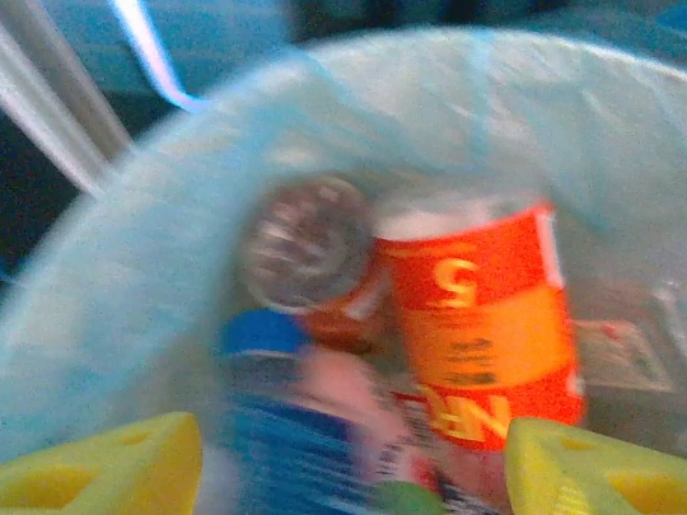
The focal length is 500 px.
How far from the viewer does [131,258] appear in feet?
0.518

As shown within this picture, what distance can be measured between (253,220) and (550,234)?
0.106 metres

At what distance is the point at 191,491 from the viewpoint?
89mm

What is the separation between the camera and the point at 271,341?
0.196 m

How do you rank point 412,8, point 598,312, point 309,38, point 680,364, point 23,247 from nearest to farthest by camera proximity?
point 680,364
point 598,312
point 412,8
point 309,38
point 23,247

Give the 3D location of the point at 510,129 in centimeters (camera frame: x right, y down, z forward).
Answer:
(5.7, -4.4, 16.8)

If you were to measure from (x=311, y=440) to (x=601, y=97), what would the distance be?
0.148 m

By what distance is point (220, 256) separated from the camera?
0.191 metres

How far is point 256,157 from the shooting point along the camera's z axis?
169 millimetres

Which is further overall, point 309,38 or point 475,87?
point 309,38

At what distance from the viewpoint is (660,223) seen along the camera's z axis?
16.2 centimetres

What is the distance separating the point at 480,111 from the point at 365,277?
0.073 metres

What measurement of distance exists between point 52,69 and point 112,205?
0.235m

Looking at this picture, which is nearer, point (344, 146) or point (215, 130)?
point (215, 130)

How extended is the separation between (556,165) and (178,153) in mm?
127

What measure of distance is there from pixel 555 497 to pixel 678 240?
0.409 feet

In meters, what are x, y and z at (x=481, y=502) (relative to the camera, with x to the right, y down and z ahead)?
(0.044, 0.078, 0.157)

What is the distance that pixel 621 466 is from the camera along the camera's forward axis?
6.9 cm

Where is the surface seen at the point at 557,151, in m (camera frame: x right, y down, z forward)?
(0.073, -0.036, 0.169)

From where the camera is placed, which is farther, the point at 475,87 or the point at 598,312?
the point at 598,312

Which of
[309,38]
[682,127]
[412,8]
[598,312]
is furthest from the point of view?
[309,38]

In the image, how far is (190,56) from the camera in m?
0.317

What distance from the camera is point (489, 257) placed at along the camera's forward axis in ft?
0.490
